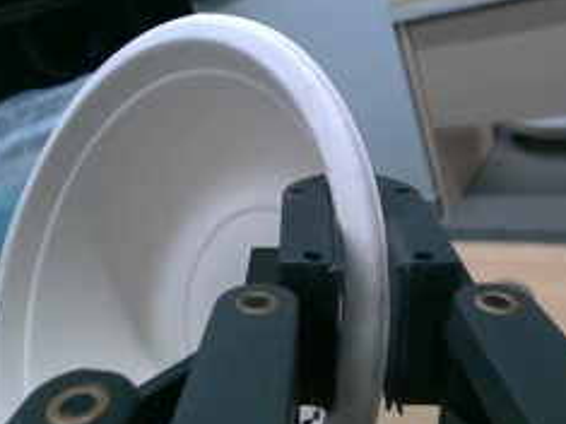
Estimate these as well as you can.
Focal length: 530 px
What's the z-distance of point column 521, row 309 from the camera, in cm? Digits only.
6.7
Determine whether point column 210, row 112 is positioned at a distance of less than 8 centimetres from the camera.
no
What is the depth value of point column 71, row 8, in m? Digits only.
1.573
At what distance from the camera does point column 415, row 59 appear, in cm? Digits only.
155.5
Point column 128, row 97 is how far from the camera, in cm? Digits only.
18.5
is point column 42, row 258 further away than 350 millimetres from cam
no
